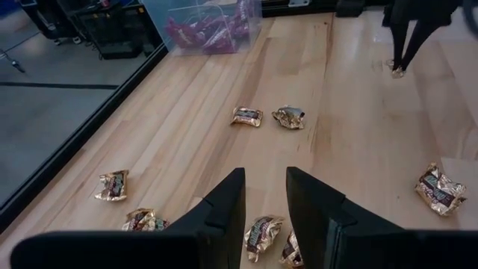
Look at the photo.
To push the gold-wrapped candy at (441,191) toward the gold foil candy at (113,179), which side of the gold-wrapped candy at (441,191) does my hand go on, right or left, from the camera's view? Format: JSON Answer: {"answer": "right"}
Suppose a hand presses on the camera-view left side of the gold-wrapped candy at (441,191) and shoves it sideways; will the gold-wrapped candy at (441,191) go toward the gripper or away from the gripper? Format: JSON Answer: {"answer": "away from the gripper"}
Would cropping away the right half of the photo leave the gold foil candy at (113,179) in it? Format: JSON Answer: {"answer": "yes"}
